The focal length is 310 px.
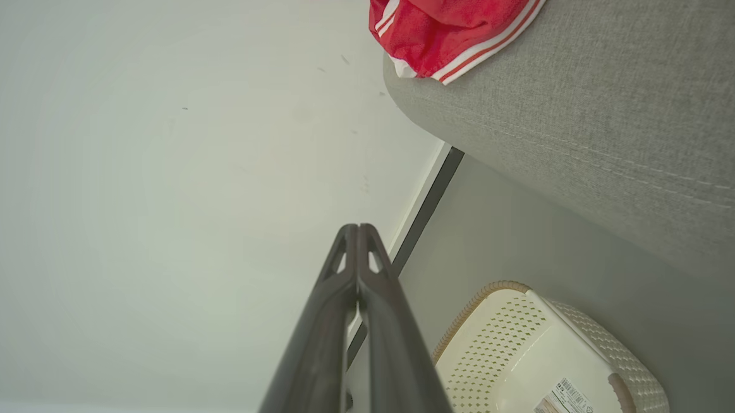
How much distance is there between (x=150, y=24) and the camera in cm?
50.6

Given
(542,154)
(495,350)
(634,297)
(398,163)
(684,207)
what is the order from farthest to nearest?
(398,163) > (495,350) > (634,297) > (542,154) > (684,207)

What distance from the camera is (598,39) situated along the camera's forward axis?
0.504 ft

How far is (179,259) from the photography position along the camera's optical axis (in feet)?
2.337

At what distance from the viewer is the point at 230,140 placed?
61.7 cm

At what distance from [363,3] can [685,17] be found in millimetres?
535

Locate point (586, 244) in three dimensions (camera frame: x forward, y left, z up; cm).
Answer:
(46.2, -33.5, -5.7)

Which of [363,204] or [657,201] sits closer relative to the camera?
[657,201]

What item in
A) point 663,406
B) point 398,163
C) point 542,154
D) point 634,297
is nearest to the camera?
point 542,154

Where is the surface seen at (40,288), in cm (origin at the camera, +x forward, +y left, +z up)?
(65.3, 72.8, -18.1)

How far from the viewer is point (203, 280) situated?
75.1 cm

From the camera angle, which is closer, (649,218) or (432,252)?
(649,218)

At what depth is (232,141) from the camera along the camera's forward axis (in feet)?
2.031

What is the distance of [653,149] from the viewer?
13.7 centimetres

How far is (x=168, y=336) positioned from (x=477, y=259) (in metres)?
0.820

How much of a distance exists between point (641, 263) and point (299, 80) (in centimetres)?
61.4

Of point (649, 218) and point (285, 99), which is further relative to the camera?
point (285, 99)

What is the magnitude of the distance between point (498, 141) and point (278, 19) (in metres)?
0.470

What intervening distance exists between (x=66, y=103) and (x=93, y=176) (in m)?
0.135

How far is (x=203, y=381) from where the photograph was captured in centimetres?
91.1

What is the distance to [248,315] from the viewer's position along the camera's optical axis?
2.729ft

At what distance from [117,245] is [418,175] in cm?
68.8

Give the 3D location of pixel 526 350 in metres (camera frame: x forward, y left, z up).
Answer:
(0.486, -0.261, -0.236)
